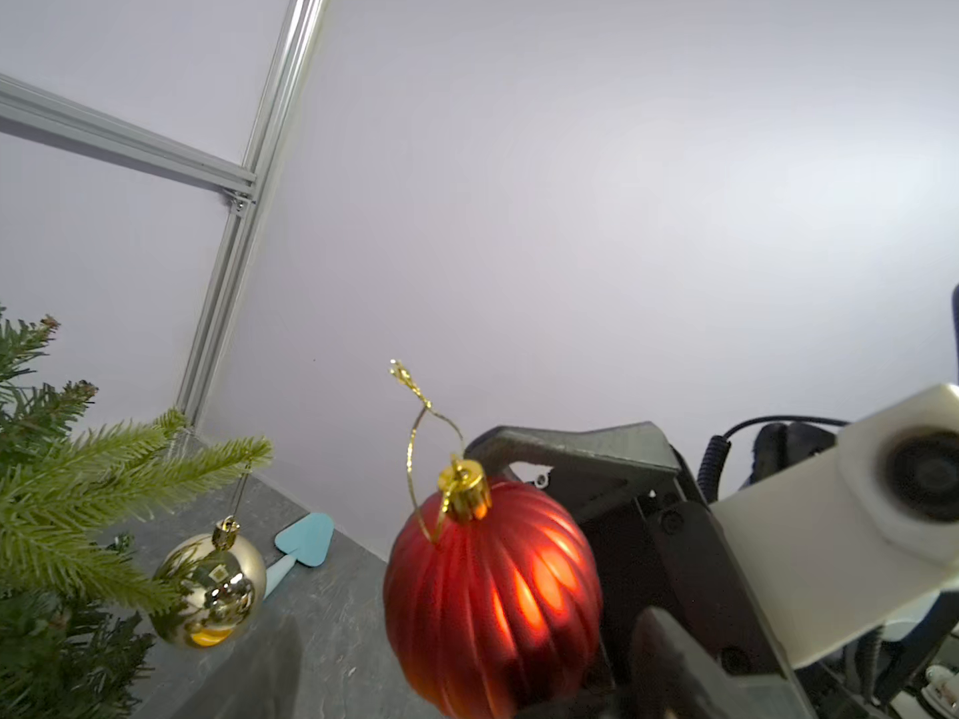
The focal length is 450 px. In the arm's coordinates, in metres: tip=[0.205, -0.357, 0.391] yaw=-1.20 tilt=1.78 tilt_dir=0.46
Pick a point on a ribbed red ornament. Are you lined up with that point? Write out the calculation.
Ribbed red ornament: pixel (491, 599)
Going straight down, the gripper lands at: (455, 638)
Offset right in the picture ~ 0.002 m
Offset up in the picture ~ -0.003 m
Picture right, in the arm's axes = (cos(yaw), sin(yaw)) = (cos(-1.20), sin(-1.20)) = (0.362, -0.932)
Picture up, in the arm's axes = (-sin(yaw), cos(yaw)) = (0.932, 0.362)
Move = offset right * picture right + offset up * picture up = 0.002 * (0.362, -0.932) + (-0.003) * (0.932, 0.362) = (-0.002, -0.003) m
New position = tip + move = (0.205, -0.357) + (-0.002, -0.003) = (0.203, -0.360) m
Distance to move = sqrt((-0.002)**2 + (-0.003)**2) = 0.004 m
Lined up (within 0.02 m)? 0.004 < 0.02, so yes
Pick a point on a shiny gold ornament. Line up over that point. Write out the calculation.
Shiny gold ornament: pixel (216, 571)
Going straight down, the gripper lands at: (455, 638)
Offset right in the picture ~ -0.088 m
Offset up in the picture ~ 0.135 m
Picture right, in the arm's axes = (cos(yaw), sin(yaw)) = (cos(-1.20), sin(-1.20)) = (0.362, -0.932)
Picture up, in the arm's axes = (-sin(yaw), cos(yaw)) = (0.932, 0.362)
Move = offset right * picture right + offset up * picture up = -0.088 * (0.362, -0.932) + 0.135 * (0.932, 0.362) = (0.094, 0.131) m
New position = tip + move = (0.205, -0.357) + (0.094, 0.131) = (0.299, -0.226) m
Distance to move = sqrt(0.094**2 + 0.131**2) = 0.161 m
Lined up before the move (within 0.02 m)? 0.161 >= 0.02, so no
